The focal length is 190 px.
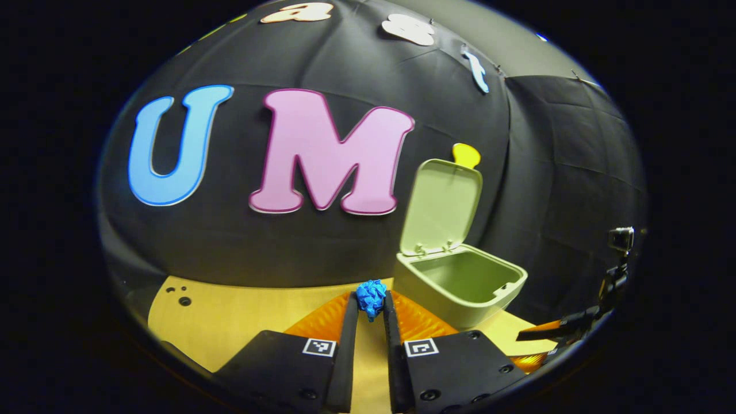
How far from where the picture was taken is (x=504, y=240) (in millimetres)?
645

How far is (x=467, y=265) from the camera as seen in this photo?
0.356 m

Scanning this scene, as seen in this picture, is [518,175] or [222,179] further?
[518,175]

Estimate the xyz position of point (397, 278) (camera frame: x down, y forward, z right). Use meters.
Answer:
(0.121, 0.278, 0.047)

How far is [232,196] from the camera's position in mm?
322

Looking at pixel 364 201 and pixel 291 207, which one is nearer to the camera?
pixel 291 207

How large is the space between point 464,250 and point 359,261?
300 mm

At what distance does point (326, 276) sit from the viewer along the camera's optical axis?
1.668ft

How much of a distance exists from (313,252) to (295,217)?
0.123 meters

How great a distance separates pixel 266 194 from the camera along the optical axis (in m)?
0.355

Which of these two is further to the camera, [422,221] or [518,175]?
[518,175]

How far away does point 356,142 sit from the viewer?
392mm

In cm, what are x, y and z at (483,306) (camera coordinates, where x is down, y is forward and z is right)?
(11.9, 15.0, 12.9)

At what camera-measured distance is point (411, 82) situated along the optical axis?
0.384 meters

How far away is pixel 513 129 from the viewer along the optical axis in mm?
560

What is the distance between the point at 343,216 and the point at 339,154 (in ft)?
0.558

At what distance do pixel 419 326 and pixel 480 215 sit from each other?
733mm
